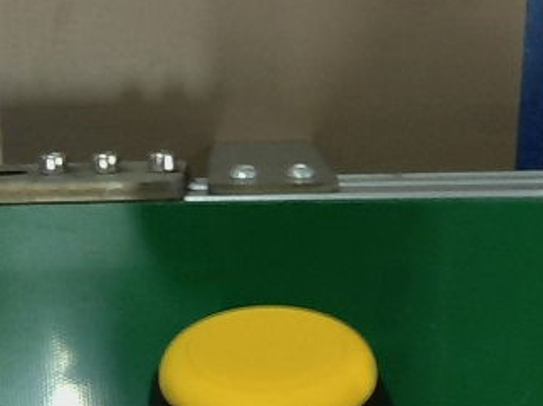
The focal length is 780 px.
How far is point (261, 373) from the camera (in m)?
0.135
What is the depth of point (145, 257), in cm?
20.3
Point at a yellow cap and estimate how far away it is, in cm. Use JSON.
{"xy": [271, 371], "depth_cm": 13.5}
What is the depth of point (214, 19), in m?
0.259
